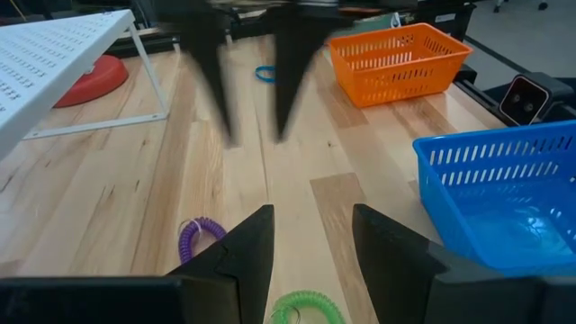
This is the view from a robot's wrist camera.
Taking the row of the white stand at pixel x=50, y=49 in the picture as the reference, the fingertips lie below it.
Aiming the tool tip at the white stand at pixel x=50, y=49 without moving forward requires 21.5 centimeters left and 6.4 centimeters up.
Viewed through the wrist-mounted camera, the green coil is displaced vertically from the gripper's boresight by 10.4 centimeters down.
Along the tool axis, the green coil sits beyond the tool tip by 6.3 centimeters.
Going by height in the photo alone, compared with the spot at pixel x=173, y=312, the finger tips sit higher.
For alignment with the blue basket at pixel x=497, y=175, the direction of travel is right.
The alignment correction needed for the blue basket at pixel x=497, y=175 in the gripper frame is 17.0 centimeters right and 3.9 centimeters down.
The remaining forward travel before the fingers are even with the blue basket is 13.7 centimeters.
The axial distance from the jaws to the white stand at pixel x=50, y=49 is 16.7 centimeters.
